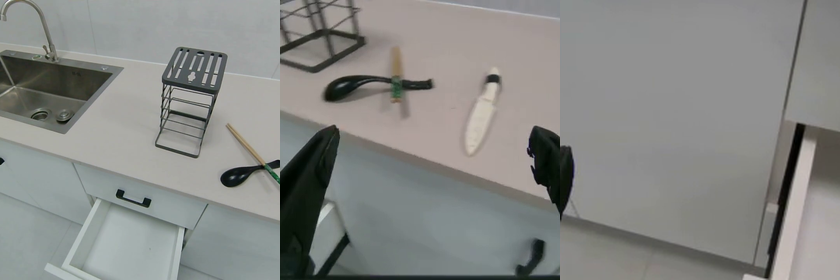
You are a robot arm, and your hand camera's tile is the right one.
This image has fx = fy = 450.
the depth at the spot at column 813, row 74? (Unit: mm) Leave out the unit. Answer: 481
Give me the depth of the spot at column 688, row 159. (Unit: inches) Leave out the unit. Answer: 26
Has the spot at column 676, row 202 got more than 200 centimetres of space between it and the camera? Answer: No
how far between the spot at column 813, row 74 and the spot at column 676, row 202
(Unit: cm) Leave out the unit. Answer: 37
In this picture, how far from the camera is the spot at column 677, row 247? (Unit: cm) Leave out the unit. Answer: 102
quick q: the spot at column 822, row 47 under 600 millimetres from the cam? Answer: Yes
